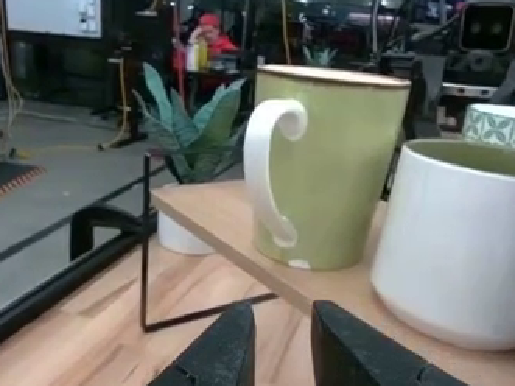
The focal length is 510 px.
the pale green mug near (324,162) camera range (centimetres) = 29.7
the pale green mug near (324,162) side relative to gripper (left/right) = right
